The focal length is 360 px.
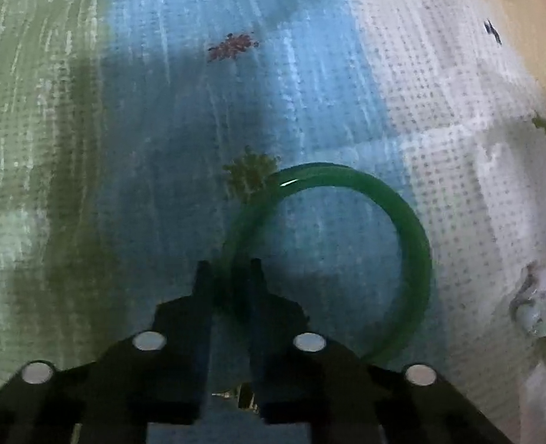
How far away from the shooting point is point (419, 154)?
0.13 m

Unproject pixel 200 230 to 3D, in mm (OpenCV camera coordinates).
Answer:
(-24, 3, 121)

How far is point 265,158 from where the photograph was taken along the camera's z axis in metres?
0.13

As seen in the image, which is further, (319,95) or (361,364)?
(319,95)

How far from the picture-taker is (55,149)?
0.12m

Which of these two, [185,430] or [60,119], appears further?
[60,119]

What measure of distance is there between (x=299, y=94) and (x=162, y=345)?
10.3 cm

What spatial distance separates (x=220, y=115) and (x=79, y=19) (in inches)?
3.77

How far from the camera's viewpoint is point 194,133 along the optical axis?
0.421 feet

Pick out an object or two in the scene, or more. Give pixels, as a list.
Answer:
- green bangle (410, 234)

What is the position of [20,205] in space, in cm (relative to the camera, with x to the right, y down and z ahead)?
(-9.7, -0.4, 11.6)

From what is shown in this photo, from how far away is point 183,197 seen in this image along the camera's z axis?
12.3cm

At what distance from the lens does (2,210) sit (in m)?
0.11

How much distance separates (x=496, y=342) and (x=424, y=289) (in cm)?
4.2

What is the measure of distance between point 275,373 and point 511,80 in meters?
0.17

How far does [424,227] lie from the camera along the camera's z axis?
126 mm

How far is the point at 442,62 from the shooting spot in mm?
143
